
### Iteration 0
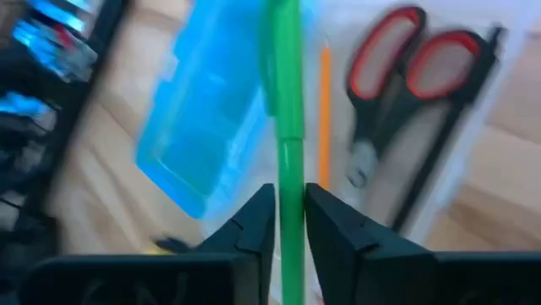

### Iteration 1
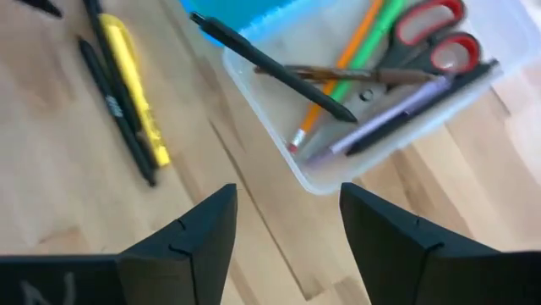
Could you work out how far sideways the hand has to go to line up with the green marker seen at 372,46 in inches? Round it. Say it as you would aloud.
Right by three inches.
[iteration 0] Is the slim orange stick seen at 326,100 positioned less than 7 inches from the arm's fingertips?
Yep.
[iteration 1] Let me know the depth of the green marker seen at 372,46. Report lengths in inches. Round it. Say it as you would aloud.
Nine inches.
